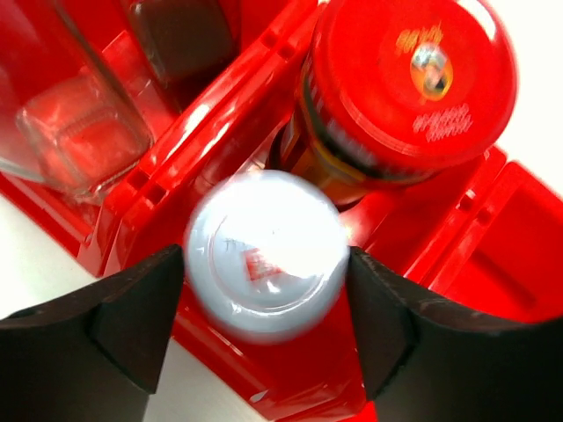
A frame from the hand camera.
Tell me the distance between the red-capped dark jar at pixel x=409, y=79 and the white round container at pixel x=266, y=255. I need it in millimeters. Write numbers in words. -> Seventy-three millimetres
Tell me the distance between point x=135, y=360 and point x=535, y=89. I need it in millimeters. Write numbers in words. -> Three hundred twenty-two millimetres
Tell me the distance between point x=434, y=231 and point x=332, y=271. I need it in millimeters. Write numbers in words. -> Sixty-three millimetres
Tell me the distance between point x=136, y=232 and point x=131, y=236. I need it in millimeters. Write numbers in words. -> Four millimetres
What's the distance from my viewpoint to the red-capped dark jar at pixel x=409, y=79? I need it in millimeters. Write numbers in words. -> Ninety-nine millimetres
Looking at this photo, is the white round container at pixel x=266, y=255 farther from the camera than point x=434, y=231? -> Nope
